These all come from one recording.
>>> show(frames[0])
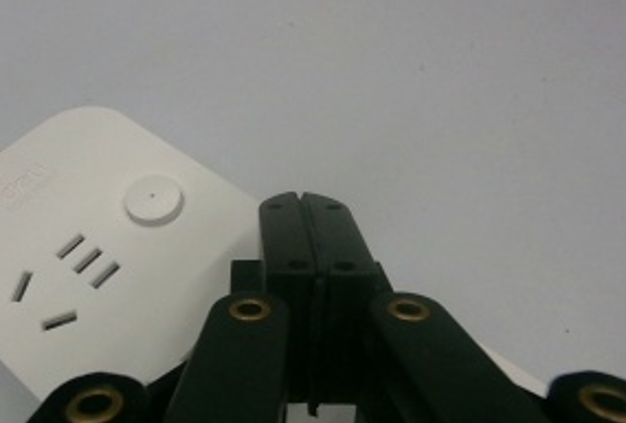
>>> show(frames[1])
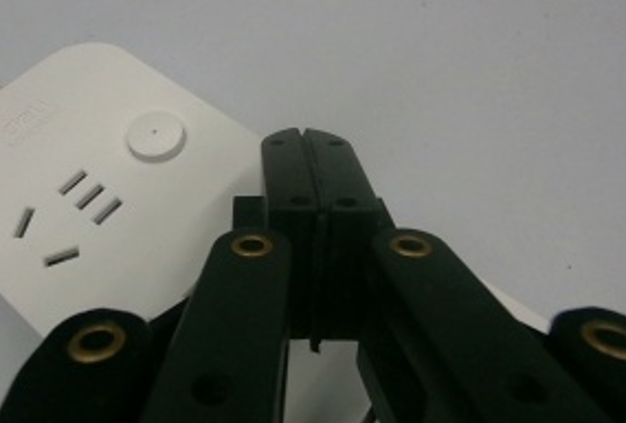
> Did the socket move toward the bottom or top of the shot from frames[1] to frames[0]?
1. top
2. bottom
2. bottom
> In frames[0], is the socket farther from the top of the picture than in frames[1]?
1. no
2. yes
2. yes
